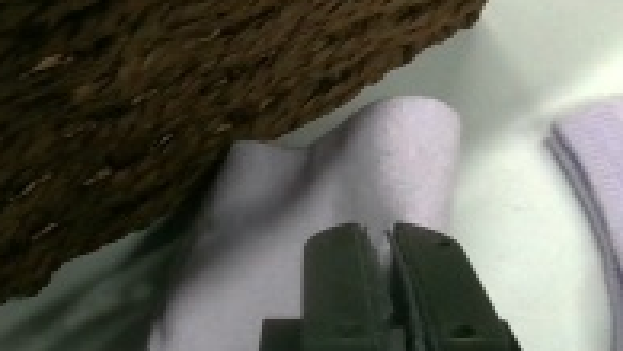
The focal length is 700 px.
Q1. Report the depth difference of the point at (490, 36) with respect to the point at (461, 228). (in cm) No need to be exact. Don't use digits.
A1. Three centimetres

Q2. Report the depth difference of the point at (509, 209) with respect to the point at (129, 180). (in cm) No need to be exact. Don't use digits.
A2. Three centimetres

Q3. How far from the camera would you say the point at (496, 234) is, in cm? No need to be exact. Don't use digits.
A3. Sixteen centimetres

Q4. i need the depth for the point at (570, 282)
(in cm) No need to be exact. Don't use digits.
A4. Sixteen centimetres

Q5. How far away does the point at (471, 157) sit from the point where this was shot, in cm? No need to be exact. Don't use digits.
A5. Seventeen centimetres

